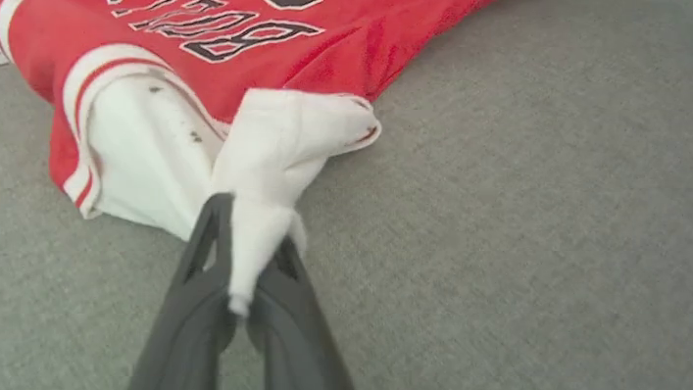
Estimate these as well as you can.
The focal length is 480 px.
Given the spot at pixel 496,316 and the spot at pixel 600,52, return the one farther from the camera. The spot at pixel 600,52.
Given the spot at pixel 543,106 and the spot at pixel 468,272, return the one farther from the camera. The spot at pixel 543,106.
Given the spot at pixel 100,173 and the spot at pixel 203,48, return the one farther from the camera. The spot at pixel 203,48.
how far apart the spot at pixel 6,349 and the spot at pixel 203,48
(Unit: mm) About 166 millimeters.
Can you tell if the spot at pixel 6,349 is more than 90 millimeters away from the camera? Yes.
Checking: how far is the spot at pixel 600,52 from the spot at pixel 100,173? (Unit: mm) About 243 millimeters.
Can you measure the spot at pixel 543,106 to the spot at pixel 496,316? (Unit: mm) About 109 millimeters.
